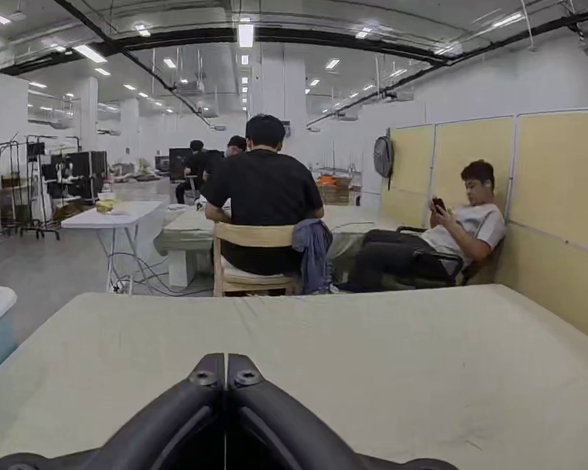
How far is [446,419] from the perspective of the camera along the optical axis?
1.838ft

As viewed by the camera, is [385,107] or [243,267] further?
[385,107]

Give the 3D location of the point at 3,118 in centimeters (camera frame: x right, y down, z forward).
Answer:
(-526.8, -221.5, 336.9)

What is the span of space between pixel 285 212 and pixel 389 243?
0.70 m

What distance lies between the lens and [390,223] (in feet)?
8.44

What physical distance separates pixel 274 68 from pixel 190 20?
2.18m

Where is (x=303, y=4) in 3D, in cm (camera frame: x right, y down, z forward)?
(54.5, -561.8, 596.1)

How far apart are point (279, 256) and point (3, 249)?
12.150ft

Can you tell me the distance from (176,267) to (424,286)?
1.76 m

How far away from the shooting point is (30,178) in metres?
3.72

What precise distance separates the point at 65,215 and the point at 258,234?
455.0 centimetres

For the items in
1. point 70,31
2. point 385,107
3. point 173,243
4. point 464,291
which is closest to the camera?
point 464,291

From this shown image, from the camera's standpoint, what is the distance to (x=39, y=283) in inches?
75.12

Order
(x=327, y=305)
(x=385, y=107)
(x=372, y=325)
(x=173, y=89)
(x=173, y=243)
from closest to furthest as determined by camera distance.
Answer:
(x=372, y=325) → (x=327, y=305) → (x=173, y=243) → (x=385, y=107) → (x=173, y=89)

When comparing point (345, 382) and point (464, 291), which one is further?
point (464, 291)

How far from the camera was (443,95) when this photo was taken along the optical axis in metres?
7.70

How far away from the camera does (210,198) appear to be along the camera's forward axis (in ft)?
4.48

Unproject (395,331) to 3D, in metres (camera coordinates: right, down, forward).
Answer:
(0.343, 0.315, 0.935)

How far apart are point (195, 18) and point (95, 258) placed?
5453mm

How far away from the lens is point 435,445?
492 millimetres

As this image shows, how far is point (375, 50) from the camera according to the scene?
5878mm

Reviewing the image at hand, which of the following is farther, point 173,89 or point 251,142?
point 173,89

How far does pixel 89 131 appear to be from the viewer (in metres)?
5.86
